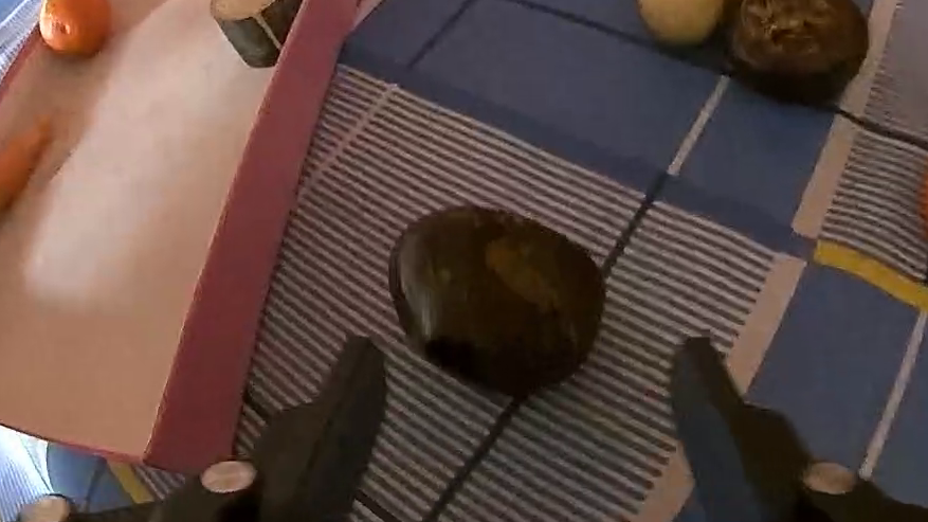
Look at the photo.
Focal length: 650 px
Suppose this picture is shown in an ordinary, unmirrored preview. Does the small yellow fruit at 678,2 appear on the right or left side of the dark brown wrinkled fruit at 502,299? Right
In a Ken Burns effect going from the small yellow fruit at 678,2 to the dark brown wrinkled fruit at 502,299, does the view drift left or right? Left
